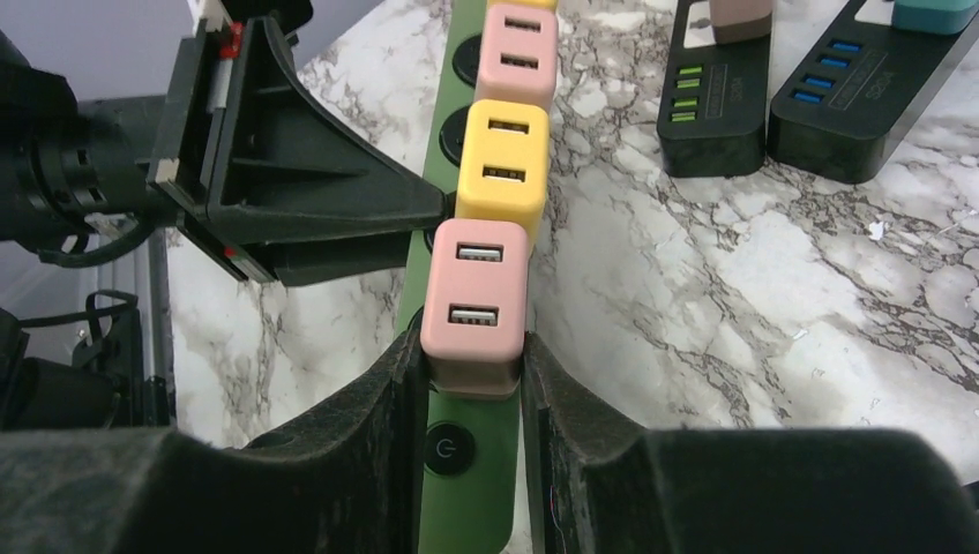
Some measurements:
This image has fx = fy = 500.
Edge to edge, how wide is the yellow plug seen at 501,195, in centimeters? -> approx. 2.5 cm
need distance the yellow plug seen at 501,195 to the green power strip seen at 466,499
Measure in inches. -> approx. 3.4 in
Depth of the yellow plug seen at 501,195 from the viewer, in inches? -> approx. 5.5 in
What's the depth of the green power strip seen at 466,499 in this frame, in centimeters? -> approx. 14.4 cm
